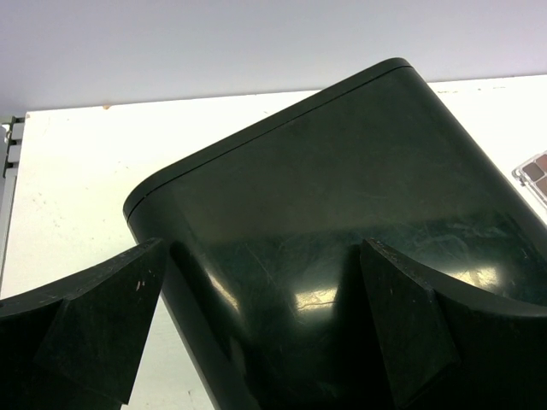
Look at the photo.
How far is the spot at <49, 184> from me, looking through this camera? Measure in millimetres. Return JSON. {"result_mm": 350}
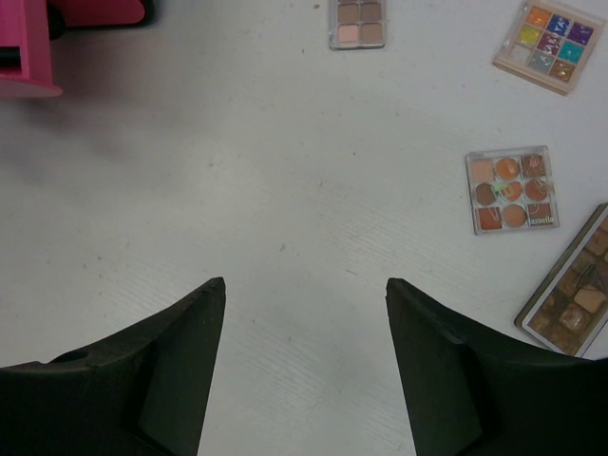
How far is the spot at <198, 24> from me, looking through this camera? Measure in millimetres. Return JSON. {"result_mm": 362}
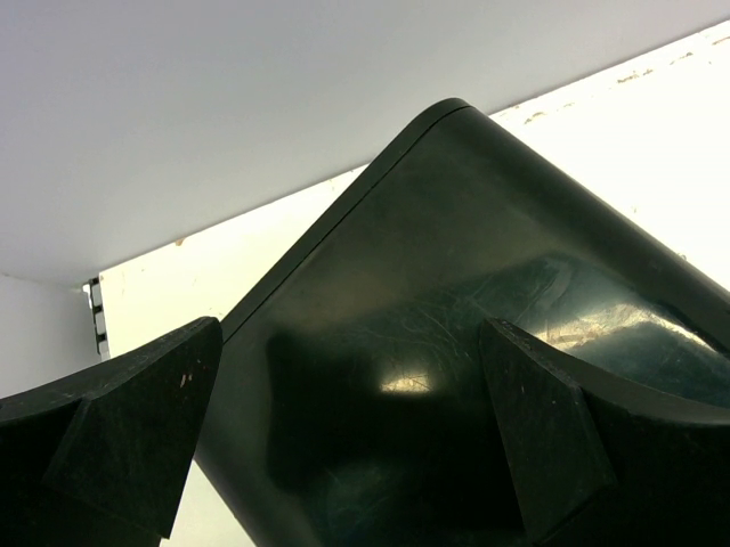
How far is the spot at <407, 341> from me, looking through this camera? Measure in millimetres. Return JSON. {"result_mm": 159}
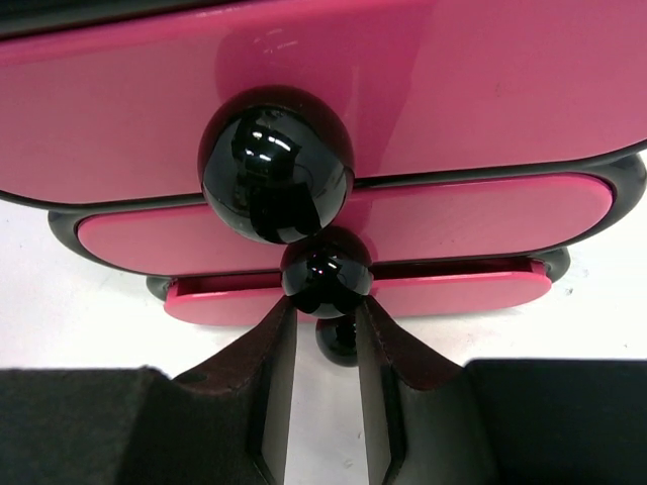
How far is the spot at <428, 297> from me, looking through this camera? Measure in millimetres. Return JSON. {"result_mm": 173}
